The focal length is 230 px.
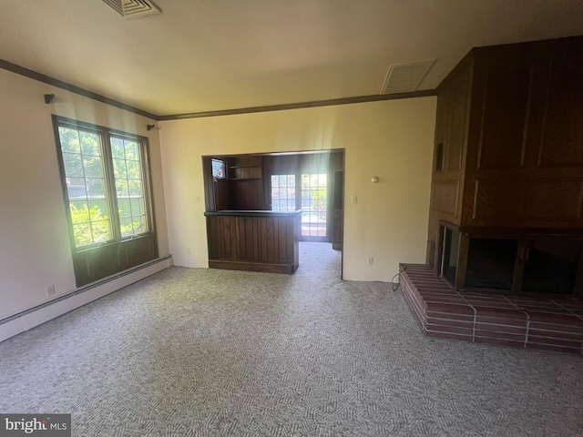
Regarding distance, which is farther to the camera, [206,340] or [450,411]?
[206,340]

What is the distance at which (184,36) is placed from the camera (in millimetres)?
1951

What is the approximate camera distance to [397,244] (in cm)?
348

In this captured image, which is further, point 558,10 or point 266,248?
point 266,248

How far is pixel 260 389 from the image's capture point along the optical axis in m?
1.71

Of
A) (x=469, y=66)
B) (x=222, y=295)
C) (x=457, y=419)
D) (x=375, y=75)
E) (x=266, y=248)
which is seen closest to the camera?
(x=457, y=419)

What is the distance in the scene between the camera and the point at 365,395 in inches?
65.1

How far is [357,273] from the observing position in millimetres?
3666

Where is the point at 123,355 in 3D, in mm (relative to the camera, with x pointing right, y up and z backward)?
(-1488, -1214, -2076)

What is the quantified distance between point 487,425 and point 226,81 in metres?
3.74

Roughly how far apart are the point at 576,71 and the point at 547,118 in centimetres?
43

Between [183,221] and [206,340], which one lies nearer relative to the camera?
[206,340]

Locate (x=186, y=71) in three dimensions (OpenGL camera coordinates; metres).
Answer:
(-1.13, 1.58, -2.52)

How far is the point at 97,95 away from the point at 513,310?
5.31m

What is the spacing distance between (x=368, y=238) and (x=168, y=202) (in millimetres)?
3603

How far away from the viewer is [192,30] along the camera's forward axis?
187 cm

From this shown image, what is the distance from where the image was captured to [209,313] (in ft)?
9.07

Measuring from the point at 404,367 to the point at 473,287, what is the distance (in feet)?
4.09

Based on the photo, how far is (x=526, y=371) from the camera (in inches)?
72.1

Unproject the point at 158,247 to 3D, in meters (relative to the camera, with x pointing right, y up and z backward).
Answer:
(-2.40, -0.52, -4.24)

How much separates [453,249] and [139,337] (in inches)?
136

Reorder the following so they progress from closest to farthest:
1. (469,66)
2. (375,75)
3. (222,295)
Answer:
(469,66) → (375,75) → (222,295)

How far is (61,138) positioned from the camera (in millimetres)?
2793
